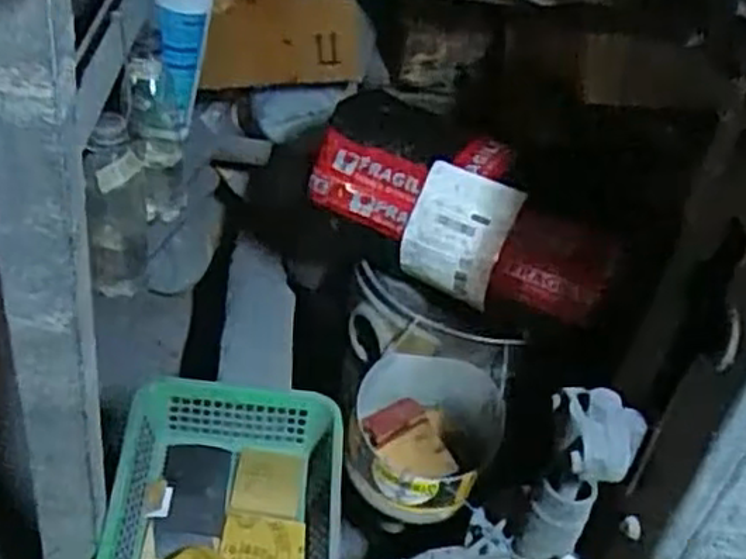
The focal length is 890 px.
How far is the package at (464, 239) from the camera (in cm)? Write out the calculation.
Endpoints: (312, 169), (605, 296)
Actual size ≈ 32.9 cm
Apparent size = √((605 - 312)² + (296 - 169)²) = 319 px
Depth = focal length × actual size / apparent size = 890 × 32.9 / 319 = 91.8 cm
